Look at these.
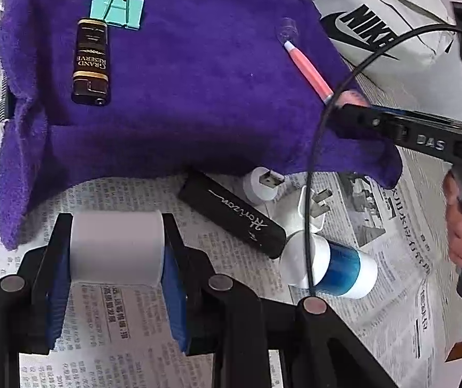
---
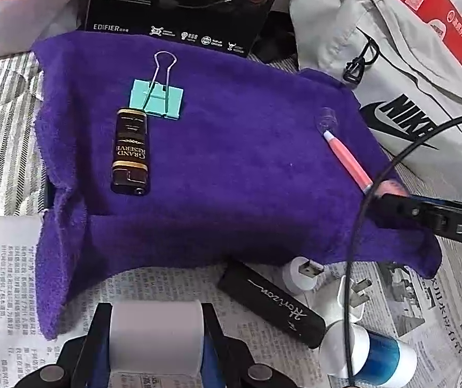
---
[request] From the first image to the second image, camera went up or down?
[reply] Up
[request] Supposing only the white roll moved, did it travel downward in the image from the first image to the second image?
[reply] Yes
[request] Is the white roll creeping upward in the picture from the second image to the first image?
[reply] Yes
